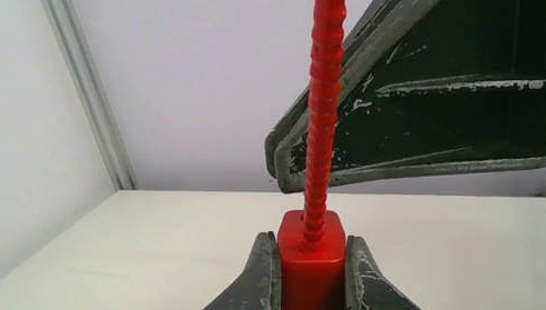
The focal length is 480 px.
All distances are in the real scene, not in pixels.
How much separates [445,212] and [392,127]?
0.530 m

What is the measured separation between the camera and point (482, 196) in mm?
671

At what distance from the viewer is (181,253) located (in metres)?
0.646

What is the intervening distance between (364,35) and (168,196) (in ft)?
2.374

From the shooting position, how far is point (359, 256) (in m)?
0.119

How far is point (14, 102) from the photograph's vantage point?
0.729 meters

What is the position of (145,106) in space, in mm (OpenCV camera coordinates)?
(-208, -79, 827)

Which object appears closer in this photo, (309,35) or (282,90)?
(309,35)

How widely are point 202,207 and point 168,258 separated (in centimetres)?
13.2

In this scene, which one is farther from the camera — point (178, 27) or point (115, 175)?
point (115, 175)

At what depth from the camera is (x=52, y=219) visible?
785 mm

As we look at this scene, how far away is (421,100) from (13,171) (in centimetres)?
72.8

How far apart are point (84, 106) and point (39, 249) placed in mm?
242

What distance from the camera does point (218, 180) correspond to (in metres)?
0.840

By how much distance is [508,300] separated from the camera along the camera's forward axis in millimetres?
444

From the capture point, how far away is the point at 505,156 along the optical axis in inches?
5.13

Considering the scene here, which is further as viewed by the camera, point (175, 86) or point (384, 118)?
point (175, 86)

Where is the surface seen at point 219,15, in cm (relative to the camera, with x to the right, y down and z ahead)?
(-7.5, -20.0, 71.3)

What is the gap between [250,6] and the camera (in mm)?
691

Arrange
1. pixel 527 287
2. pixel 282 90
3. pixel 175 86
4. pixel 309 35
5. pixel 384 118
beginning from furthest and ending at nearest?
1. pixel 175 86
2. pixel 282 90
3. pixel 309 35
4. pixel 527 287
5. pixel 384 118

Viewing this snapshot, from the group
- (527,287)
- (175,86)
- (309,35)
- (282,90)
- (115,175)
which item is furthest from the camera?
(115,175)

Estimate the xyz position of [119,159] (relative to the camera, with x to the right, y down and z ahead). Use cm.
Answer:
(-26.8, 1.0, 87.8)

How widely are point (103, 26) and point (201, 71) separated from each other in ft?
0.557
